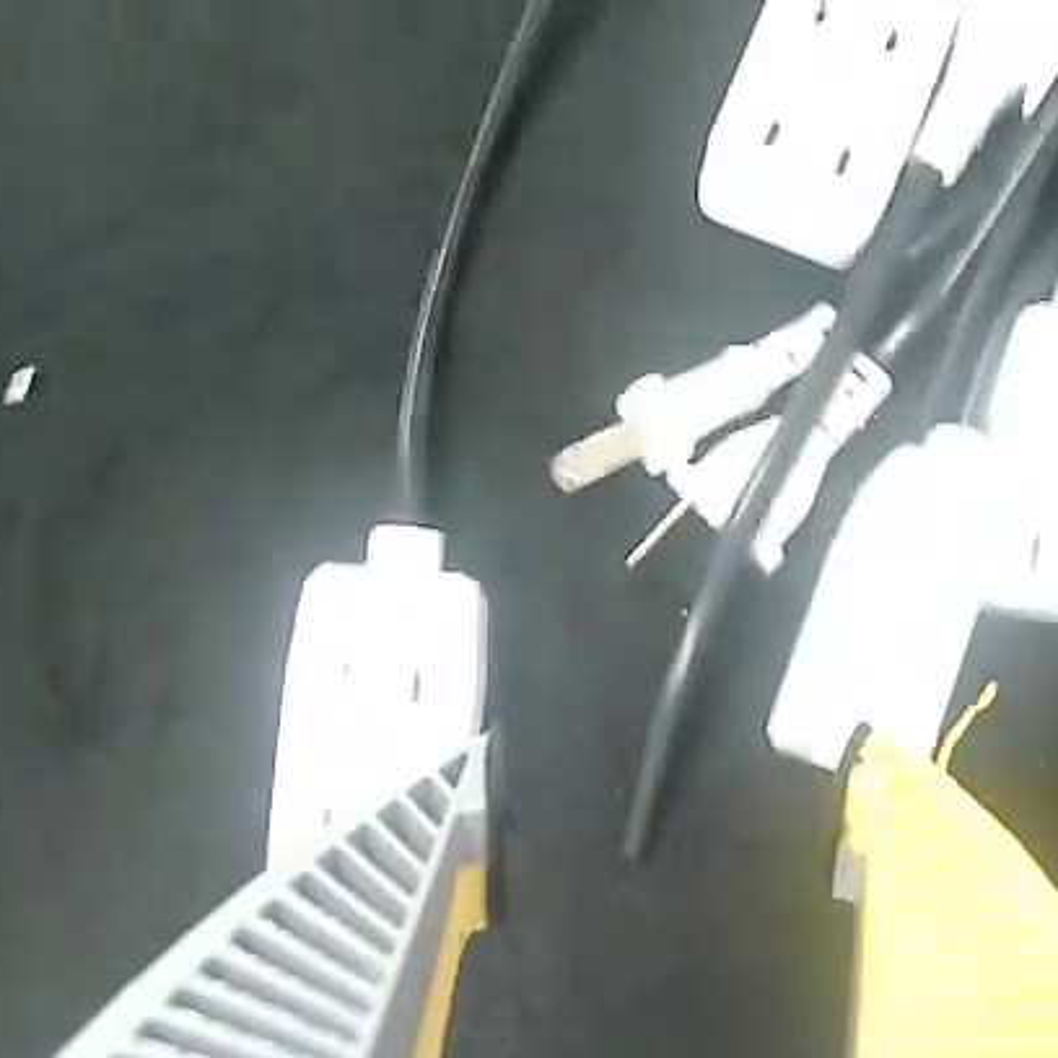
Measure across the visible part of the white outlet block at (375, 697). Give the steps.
True size: about 3.2 cm
Endpoints: (283, 689), (480, 706)
Apparent size = sqrt((480 - 283)^2 + (706 - 689)^2) = 198 px
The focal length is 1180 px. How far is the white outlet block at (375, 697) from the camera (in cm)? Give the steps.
Distance = focal length * true size / apparent size = 1180 * 3.2 / 198 = 19.1 cm
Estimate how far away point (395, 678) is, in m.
0.19
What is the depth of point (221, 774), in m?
0.20
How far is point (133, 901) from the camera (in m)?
0.20
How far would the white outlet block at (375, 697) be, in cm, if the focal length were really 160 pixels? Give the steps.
Distance = focal length * true size / apparent size = 160 * 3.2 / 198 = 2.6 cm
